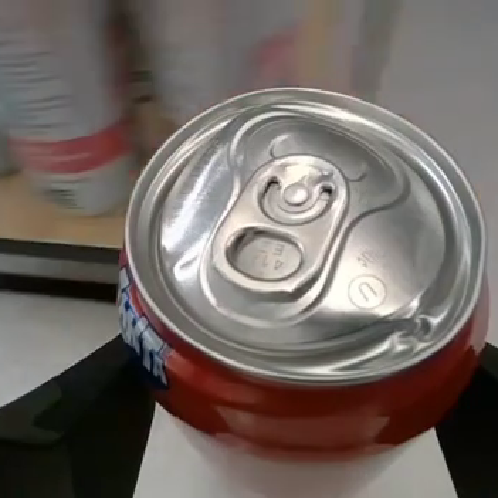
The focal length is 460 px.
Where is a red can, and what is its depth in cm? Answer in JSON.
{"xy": [305, 310], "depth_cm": 6.9}
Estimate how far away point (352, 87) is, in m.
0.338
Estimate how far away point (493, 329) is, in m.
0.221
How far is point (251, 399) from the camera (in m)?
0.066
